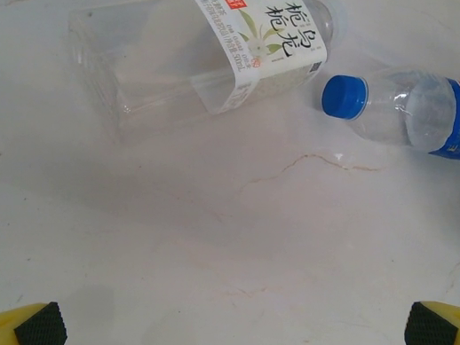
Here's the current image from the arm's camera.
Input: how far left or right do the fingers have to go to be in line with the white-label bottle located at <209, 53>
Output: To line the gripper up with the white-label bottle located at <209, 53>, it needs to move 0.5 in to the left.
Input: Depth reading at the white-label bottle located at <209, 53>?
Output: The camera sees the white-label bottle located at <209, 53> at a depth of 7.7 in.
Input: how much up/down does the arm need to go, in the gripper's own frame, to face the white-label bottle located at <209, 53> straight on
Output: In the gripper's frame, the white-label bottle located at <209, 53> sits relative to its pointing line, up or down, at 2.2 in up.
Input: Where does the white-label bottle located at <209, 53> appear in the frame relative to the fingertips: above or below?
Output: The white-label bottle located at <209, 53> appears above the fingertips in the frame.
